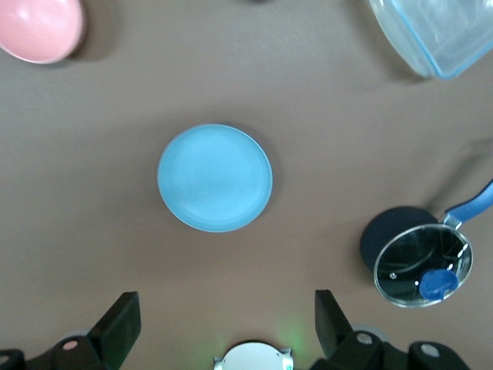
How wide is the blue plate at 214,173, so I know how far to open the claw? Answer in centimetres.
~20.4 centimetres.
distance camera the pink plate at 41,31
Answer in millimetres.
~447 millimetres.
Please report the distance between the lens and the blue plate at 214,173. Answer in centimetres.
~53.9 centimetres.
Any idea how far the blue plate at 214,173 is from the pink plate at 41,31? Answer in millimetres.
~341 millimetres.
